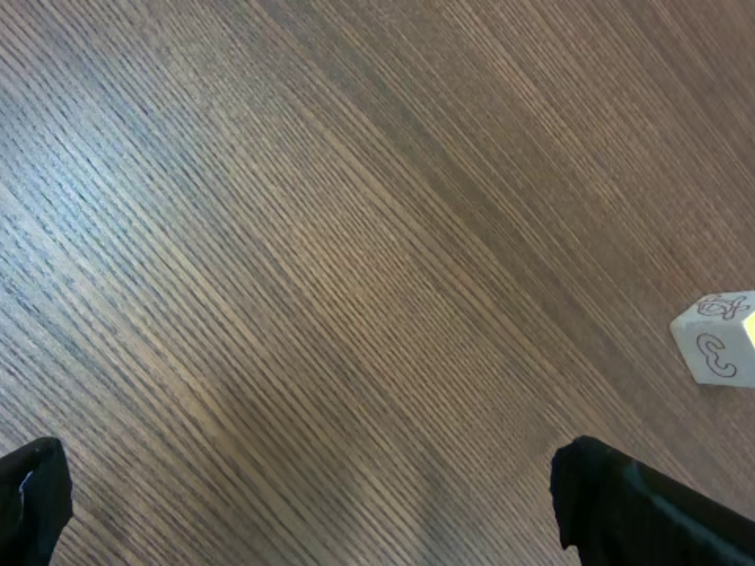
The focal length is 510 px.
Q: In image terms, is the yellow-faced cube left of the end effector?
A: no
Q: How far is the yellow-faced cube in front of your fingers, counting only the direction they point in cm? Tell me briefly.
A: Something like 10.2 cm.
